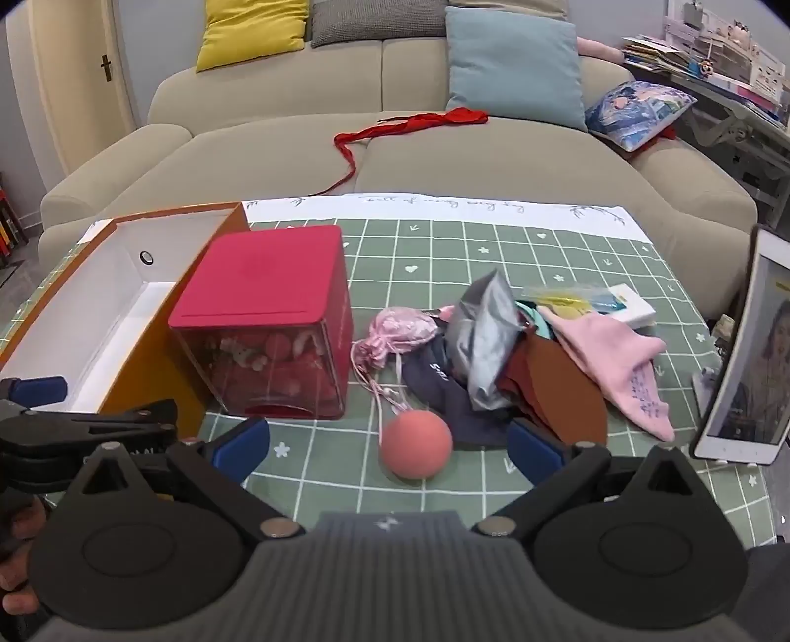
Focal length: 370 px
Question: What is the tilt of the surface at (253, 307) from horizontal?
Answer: 1 deg

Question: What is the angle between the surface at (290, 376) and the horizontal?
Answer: 85 deg

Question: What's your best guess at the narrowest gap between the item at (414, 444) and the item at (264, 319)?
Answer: 4.6 cm

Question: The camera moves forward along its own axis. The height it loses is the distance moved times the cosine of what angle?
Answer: 45 deg

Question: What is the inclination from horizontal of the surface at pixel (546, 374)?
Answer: 25 deg

